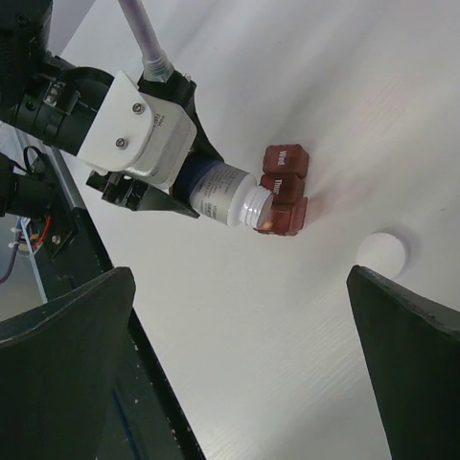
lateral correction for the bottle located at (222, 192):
left
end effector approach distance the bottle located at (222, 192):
0.141 metres
